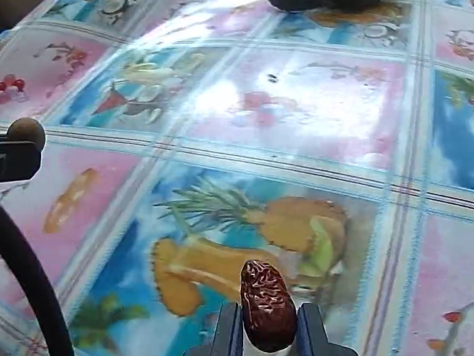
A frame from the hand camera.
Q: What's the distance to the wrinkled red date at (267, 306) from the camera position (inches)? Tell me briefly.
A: The wrinkled red date at (267, 306) sits 4.8in from the camera.
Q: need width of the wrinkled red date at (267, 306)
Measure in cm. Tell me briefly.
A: The wrinkled red date at (267, 306) is approximately 1.6cm in width.
